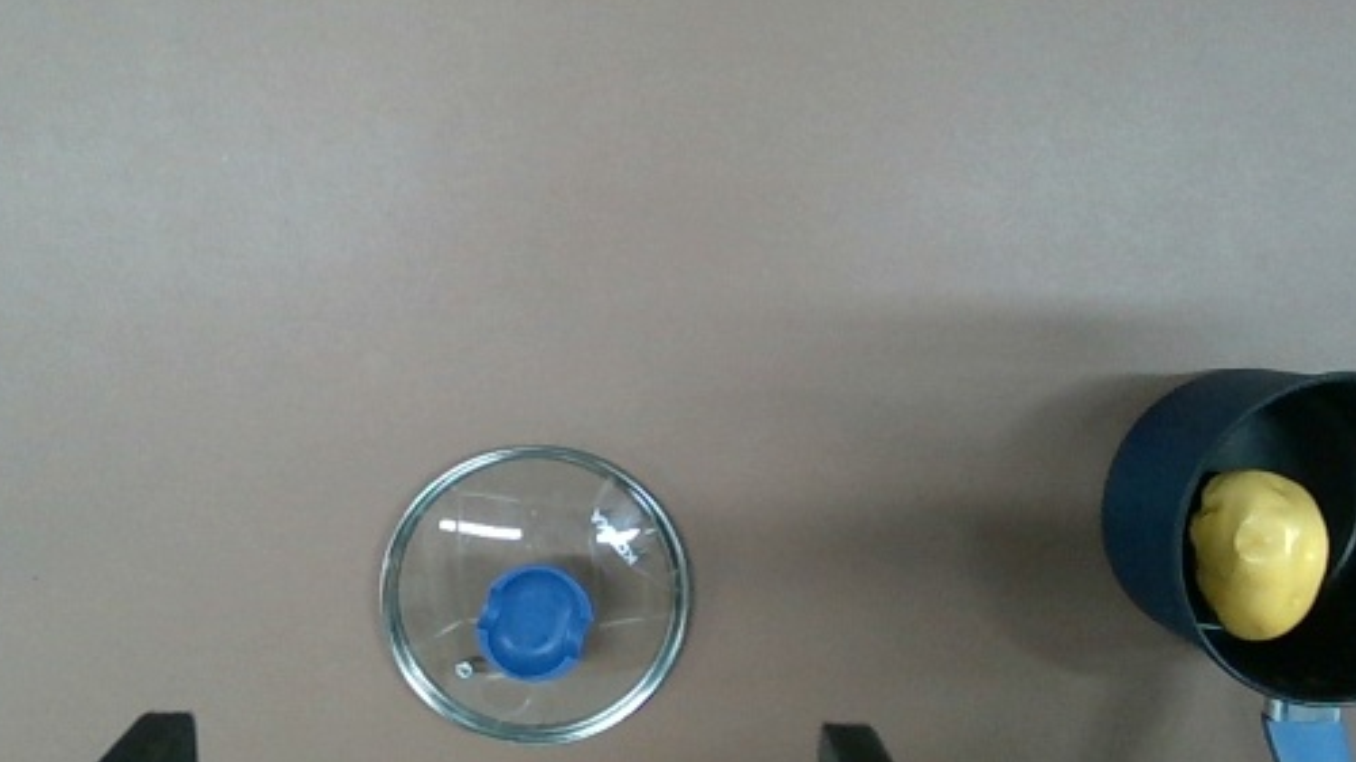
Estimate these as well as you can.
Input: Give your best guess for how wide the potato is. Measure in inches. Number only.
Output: 2.5
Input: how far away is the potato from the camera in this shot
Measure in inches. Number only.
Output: 20.2
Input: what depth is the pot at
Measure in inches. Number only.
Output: 21.2
